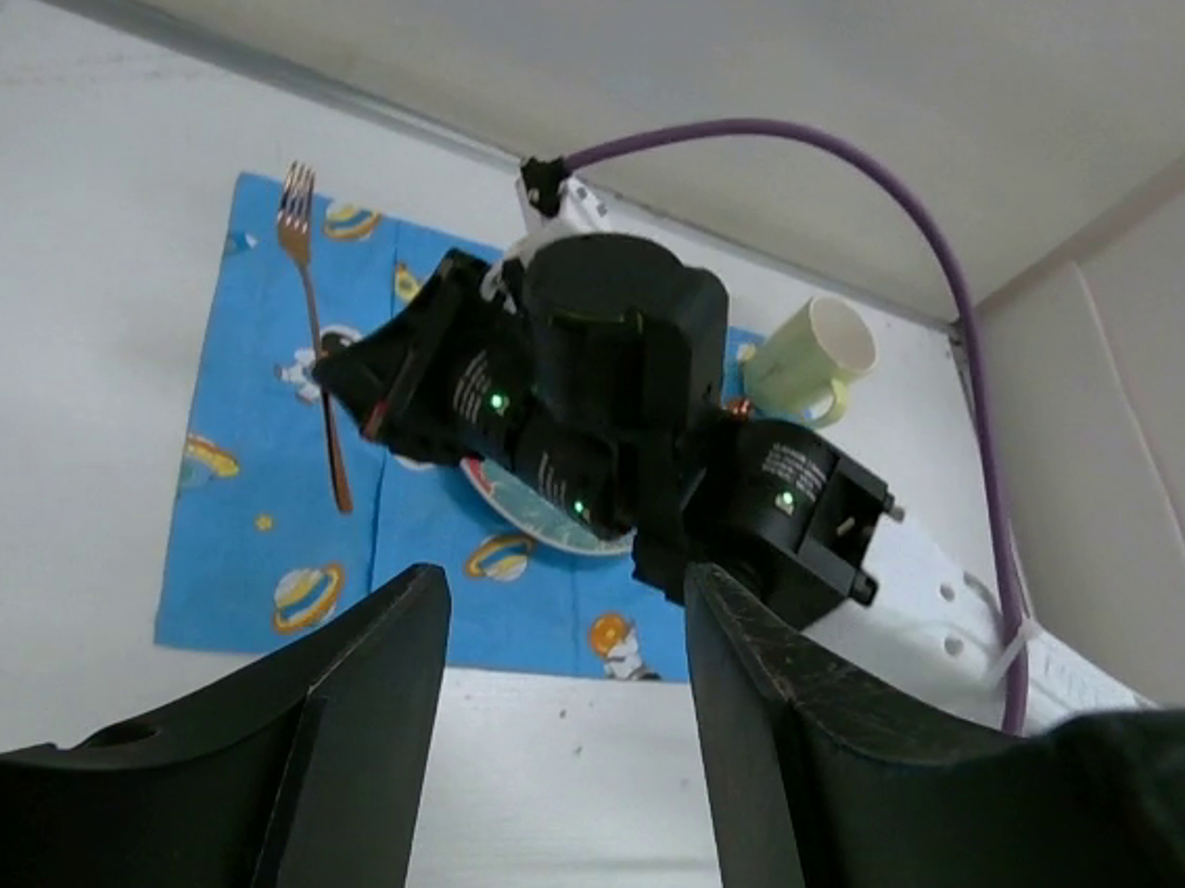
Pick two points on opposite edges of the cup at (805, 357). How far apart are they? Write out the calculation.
Real size ≈ 9.6 cm
Edges: (777, 328), (848, 403)
Apparent size = √((848 - 777)² + (403 - 328)²) = 103 px
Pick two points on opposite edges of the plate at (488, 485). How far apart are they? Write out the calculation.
Real size ≈ 12.6 cm
Edges: (466, 476), (616, 554)
Apparent size = √((616 - 466)² + (554 - 476)²) = 169 px
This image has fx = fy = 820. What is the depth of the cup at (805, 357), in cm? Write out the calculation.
Distance = focal length · real size / apparent size = 820 · 9.6 / 103 = 76.4 cm
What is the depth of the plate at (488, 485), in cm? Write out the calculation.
Distance = focal length · real size / apparent size = 820 · 12.6 / 169 = 61.1 cm
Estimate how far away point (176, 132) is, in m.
0.597
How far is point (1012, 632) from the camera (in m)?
0.323
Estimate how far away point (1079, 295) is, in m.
0.948
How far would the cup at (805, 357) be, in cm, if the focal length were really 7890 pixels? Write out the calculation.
Distance = focal length · real size / apparent size = 7890 · 9.6 / 103 = 735.4 cm
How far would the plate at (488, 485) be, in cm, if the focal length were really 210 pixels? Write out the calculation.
Distance = focal length · real size / apparent size = 210 · 12.6 / 169 = 15.7 cm
